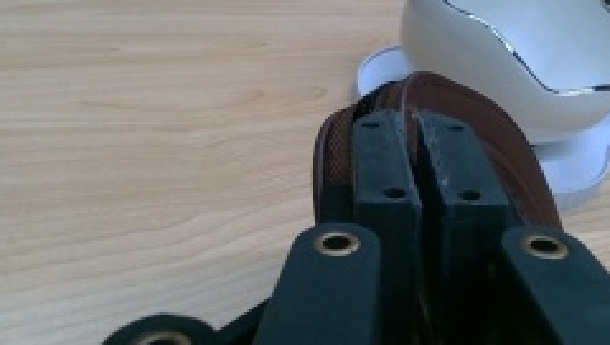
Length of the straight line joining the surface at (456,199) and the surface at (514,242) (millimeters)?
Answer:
10mm
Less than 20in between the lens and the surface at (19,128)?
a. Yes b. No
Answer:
a
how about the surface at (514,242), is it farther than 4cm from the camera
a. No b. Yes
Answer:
b
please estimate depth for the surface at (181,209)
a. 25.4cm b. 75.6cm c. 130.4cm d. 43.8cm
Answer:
a
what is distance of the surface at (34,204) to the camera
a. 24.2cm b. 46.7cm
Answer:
a
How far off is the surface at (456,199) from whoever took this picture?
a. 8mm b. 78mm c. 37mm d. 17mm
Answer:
b
